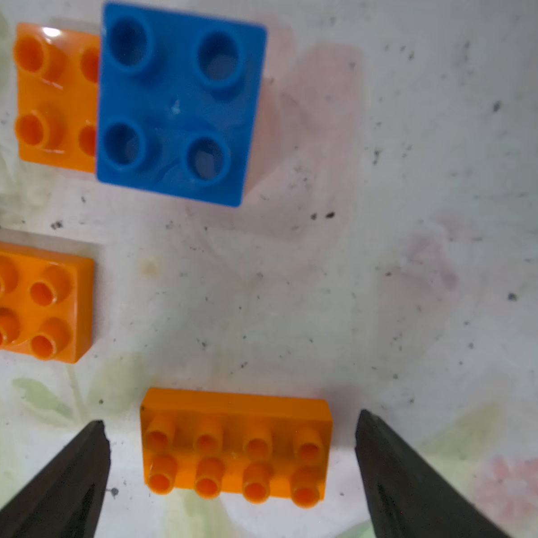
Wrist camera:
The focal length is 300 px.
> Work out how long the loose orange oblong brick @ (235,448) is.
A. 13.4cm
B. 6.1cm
B
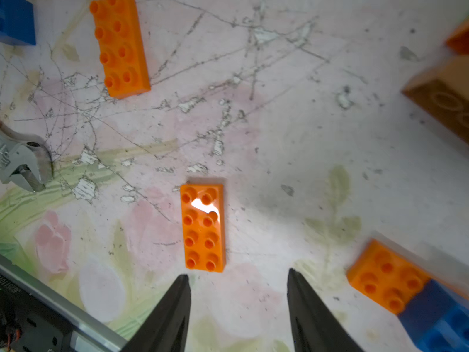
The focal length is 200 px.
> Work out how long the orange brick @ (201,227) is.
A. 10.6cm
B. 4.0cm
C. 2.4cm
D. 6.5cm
D
